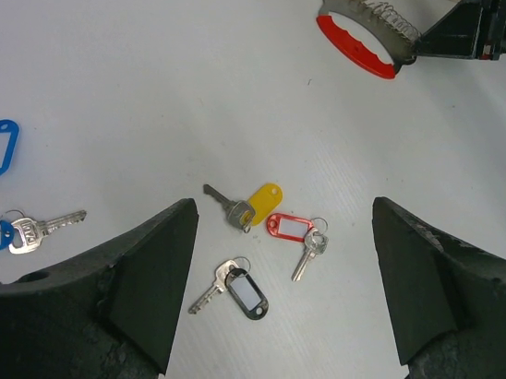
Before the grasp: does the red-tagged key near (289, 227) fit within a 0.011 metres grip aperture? No.
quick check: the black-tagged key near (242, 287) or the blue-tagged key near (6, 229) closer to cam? The closer one is the blue-tagged key.
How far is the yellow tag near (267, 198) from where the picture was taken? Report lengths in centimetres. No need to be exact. The camera is 34 centimetres from the yellow tag near (267, 198).
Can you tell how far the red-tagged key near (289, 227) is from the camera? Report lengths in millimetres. Roughly 336 millimetres from the viewpoint.
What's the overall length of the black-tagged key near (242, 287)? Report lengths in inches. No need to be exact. 2 inches, roughly.
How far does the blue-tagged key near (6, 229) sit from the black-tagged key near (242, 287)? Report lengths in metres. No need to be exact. Approximately 0.18 metres.
